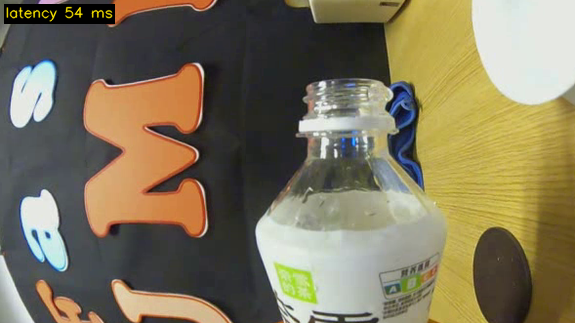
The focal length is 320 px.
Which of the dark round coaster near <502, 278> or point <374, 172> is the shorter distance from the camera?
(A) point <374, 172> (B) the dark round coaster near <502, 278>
A

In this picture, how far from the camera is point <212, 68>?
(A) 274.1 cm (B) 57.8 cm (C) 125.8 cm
B

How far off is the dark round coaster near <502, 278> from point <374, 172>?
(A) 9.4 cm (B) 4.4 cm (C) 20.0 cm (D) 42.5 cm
C

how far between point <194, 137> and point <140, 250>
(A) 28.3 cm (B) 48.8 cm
A

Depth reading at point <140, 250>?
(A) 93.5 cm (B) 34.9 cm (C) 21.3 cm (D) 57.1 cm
D

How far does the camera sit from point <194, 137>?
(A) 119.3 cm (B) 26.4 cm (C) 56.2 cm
C

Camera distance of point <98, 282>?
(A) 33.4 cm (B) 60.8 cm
B

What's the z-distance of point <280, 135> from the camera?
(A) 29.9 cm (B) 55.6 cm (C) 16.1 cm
B

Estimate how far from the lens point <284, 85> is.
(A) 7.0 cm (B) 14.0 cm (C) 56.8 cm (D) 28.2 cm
C

